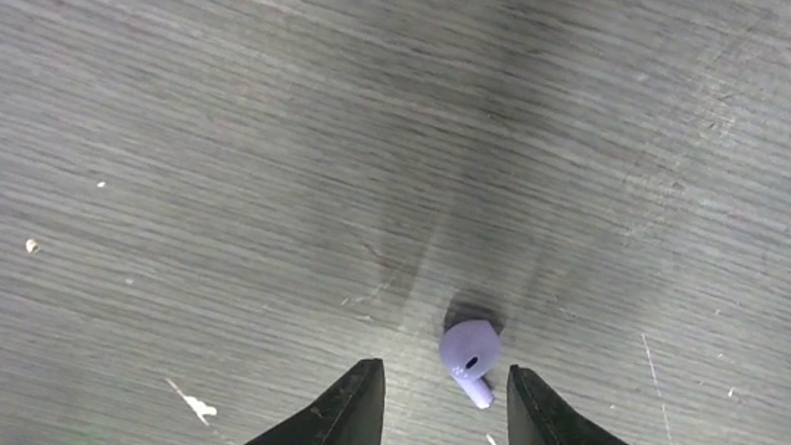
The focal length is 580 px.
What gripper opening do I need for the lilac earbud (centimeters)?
1.3
